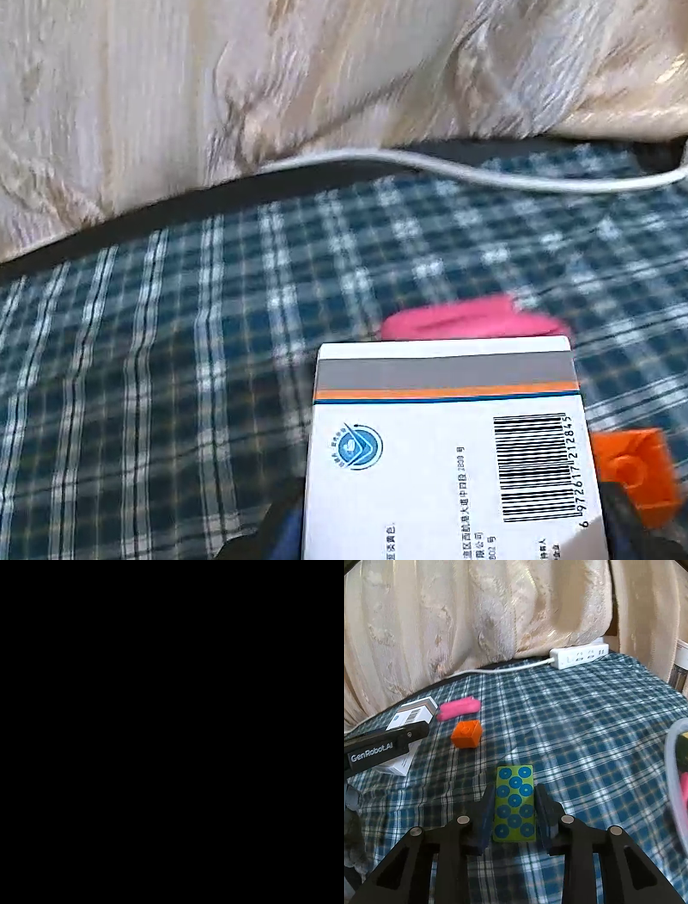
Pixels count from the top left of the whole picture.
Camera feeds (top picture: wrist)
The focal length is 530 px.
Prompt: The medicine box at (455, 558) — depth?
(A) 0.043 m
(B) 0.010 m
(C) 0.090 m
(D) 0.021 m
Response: C

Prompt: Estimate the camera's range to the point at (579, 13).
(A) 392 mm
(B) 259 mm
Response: B

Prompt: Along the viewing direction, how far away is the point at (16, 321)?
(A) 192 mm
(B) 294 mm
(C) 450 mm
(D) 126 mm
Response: B

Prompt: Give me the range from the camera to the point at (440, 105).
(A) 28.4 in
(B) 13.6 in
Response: B

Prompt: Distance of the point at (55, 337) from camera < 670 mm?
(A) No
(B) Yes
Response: B

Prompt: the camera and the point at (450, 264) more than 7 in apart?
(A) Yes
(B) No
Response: A

